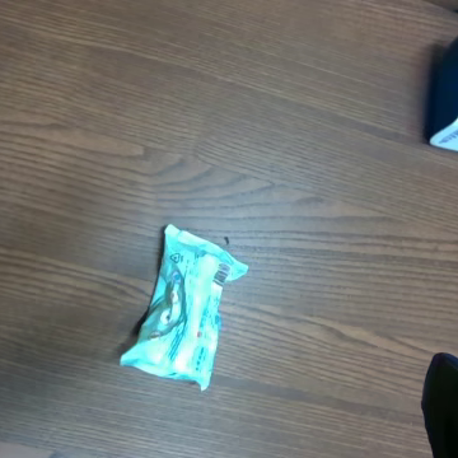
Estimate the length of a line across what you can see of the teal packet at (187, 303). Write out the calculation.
Real size ≈ 12.3 cm
Endpoints: (163, 376), (208, 242)
Size in pixels = √((208 - 163)² + (376 - 242)²) = 141 px
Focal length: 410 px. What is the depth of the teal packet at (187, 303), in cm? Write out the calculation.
Distance = focal length × real size / size in pixels = 410 × 12.3 / 141 = 35.8 cm
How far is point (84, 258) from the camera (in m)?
0.373
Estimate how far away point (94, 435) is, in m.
0.362
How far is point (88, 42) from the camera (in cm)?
39.1
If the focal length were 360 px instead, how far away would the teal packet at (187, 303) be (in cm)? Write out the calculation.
Distance = focal length × real size / size in pixels = 360 × 12.3 / 141 = 31.4 cm
